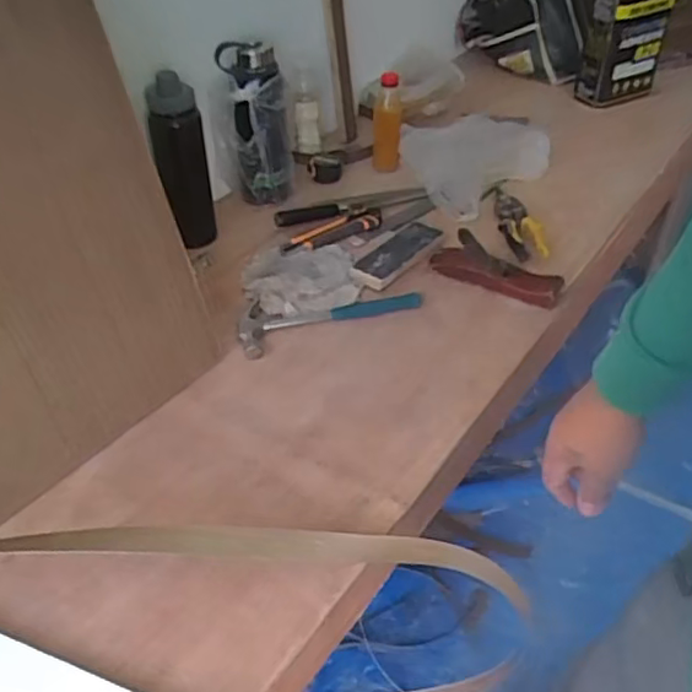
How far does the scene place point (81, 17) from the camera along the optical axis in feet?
2.273

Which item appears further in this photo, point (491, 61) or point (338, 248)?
point (491, 61)

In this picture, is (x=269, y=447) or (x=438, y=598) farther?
(x=438, y=598)

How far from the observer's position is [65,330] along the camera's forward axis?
2.480 ft

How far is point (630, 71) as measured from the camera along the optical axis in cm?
145.6

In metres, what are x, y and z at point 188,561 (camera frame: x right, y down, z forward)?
(-0.150, 0.205, 0.682)

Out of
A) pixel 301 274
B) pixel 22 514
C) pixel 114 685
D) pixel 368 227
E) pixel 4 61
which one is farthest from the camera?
pixel 368 227

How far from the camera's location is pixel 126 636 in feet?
2.147

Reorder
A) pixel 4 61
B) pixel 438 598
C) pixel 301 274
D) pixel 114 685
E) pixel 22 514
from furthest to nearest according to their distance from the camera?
pixel 438 598
pixel 301 274
pixel 22 514
pixel 4 61
pixel 114 685

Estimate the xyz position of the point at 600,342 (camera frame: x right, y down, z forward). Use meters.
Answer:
(0.668, -0.008, 1.879)

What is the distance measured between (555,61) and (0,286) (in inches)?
55.50

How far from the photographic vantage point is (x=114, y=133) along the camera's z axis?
746 millimetres

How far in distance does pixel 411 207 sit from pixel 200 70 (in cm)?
40.7

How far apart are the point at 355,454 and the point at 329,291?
30.3 centimetres

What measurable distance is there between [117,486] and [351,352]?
1.112 feet

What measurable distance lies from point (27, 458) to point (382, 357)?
437mm

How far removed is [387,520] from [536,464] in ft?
3.097

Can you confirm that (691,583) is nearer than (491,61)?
Yes

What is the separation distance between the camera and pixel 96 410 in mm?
818

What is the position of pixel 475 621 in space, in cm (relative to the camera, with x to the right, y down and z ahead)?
(24.0, 51.2, 133.0)

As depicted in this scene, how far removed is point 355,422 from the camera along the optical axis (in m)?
0.862

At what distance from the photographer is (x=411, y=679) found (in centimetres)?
126.3

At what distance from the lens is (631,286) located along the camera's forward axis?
6.011ft
